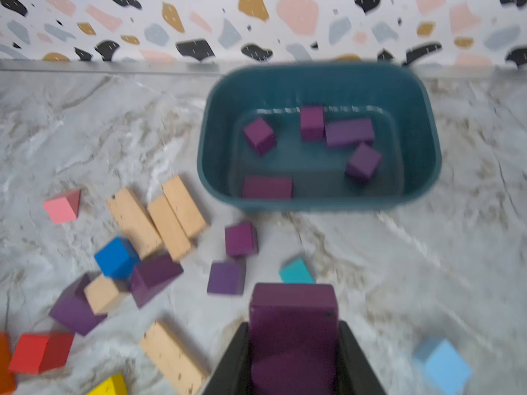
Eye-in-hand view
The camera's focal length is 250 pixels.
How wide is the purple cube seen at [259, 132], for grasping purposes?
1.3in.
Which one is farther, camera-wise: the teal storage bin seen at [377, 90] or the purple brick seen at [154, 273]?
The teal storage bin.
To pick up the purple brick seen at [154, 273], how wide is it across?
1.4in.
Range to the purple bar seen at [262, 187]?
11.7in.
